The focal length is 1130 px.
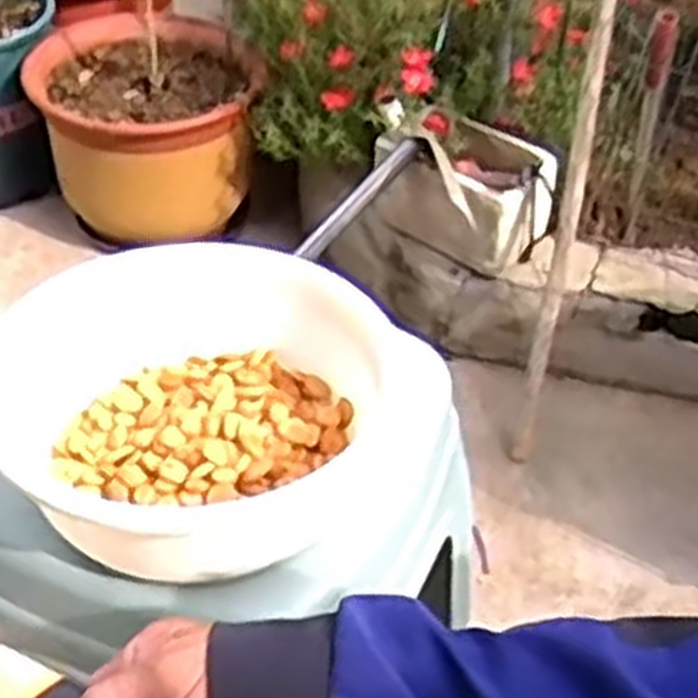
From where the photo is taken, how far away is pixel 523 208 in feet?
4.167

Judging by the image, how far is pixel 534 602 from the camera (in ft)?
3.496

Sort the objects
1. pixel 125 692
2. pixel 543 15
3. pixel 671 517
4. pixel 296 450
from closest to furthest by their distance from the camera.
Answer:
pixel 125 692 < pixel 296 450 < pixel 671 517 < pixel 543 15

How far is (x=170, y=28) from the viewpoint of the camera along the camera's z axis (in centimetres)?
150.5

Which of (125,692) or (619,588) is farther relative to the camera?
(619,588)

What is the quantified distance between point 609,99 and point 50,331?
100.1 centimetres

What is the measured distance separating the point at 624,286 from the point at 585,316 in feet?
0.206

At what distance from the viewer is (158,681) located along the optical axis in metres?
0.407

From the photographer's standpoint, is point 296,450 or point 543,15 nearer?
point 296,450

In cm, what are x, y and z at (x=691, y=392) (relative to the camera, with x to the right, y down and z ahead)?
(40.9, 5.2, 133.7)

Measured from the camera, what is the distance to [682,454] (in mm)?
1251

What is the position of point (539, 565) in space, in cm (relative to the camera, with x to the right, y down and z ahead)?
(18.8, 21.3, 109.6)

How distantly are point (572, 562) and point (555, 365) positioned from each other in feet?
0.869

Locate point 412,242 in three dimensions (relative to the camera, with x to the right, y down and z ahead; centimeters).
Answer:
(7.3, -12.0, 128.8)

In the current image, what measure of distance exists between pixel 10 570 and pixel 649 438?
33.14 inches

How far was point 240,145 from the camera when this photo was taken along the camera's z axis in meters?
1.360

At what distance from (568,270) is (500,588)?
0.415 meters

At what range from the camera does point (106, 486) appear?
589mm

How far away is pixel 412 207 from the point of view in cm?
127.4

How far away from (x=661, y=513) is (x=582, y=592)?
0.599 ft

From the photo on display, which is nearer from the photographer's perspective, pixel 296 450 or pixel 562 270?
pixel 296 450

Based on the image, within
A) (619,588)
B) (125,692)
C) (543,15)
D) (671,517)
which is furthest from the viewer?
(543,15)

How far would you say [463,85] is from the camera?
1.367 metres
